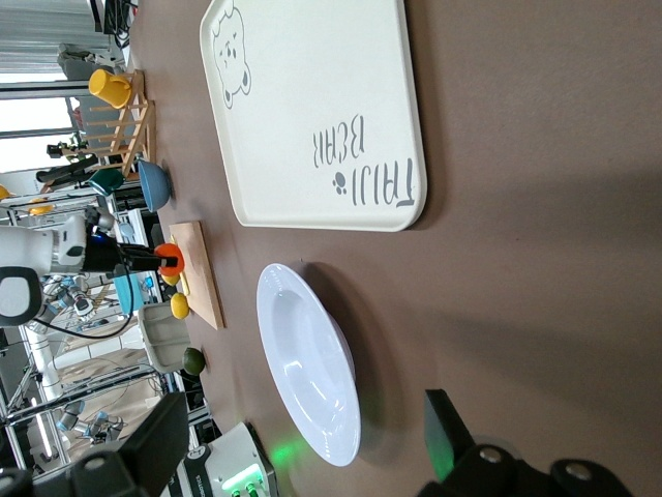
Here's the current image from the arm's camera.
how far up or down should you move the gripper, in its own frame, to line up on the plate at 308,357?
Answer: down by 105 mm
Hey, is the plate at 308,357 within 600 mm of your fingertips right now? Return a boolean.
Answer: true
